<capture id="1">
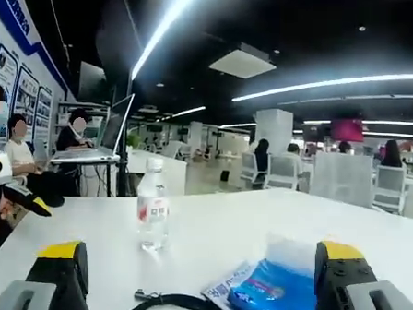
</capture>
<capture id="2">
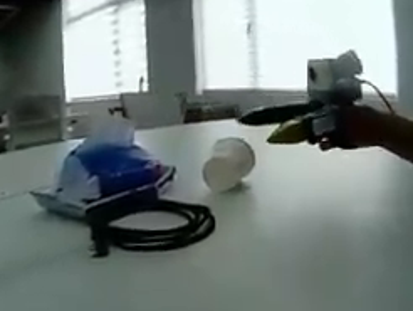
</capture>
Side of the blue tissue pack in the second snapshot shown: left.
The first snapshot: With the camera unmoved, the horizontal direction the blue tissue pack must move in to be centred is left.
